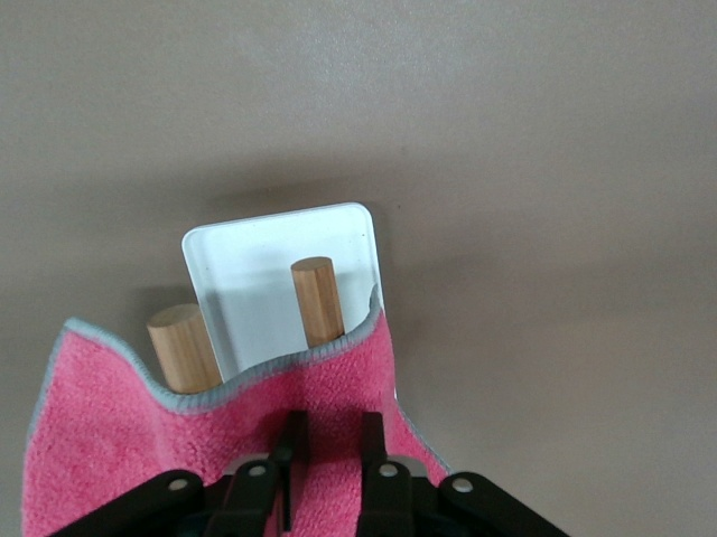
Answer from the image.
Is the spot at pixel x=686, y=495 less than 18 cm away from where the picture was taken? No.
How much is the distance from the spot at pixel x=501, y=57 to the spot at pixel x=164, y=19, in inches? About 6.7 in.
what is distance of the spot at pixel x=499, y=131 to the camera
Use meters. About 0.241 m.
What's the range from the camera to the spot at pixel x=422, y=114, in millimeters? About 234 mm.
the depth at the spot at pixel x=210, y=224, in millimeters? About 243 mm.
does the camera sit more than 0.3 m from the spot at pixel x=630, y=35 No.
